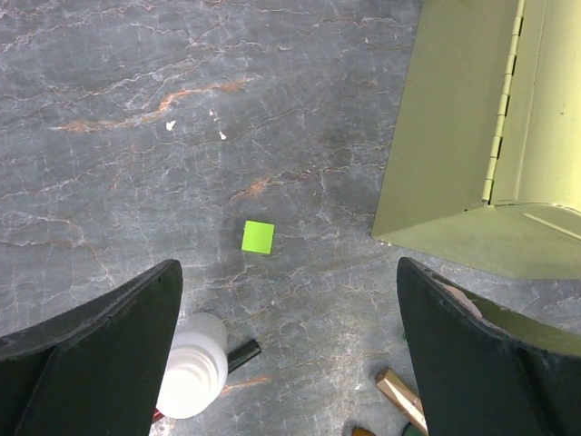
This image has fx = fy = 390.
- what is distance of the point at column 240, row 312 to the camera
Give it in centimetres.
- Around 34.1cm.
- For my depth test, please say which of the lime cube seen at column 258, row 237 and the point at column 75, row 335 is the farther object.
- The lime cube seen at column 258, row 237 is further.
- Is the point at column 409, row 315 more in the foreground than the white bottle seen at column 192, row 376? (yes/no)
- yes
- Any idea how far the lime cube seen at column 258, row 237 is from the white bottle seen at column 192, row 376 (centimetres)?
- Best guess: 15.3cm.
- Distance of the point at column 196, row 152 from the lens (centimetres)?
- Estimated at 35.5cm.
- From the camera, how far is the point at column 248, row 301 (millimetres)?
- It's about 344mm away.
